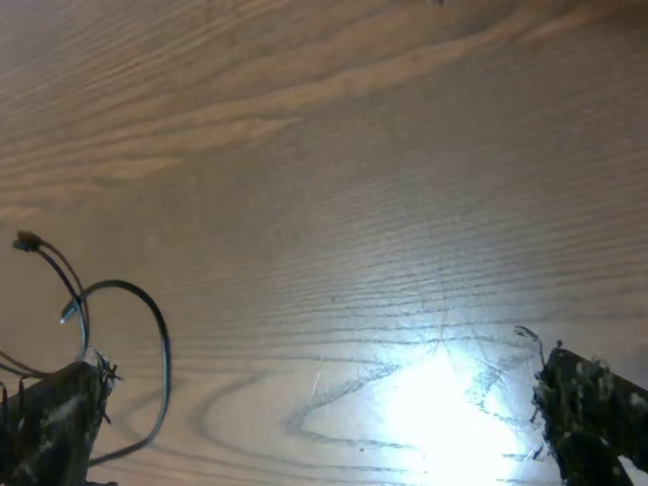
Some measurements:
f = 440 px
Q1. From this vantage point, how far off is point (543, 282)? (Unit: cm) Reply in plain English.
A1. It's about 26.1 cm away.

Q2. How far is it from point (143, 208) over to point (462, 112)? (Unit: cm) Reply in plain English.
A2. It comes to 25.9 cm.

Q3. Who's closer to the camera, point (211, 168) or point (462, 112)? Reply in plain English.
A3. Going with point (462, 112).

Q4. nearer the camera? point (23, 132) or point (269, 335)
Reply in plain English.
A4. Point (269, 335) is in front.

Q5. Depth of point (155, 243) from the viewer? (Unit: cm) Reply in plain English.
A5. It's 36.4 cm away.

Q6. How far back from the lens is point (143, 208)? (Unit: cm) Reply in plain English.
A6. Estimated at 36.3 cm.

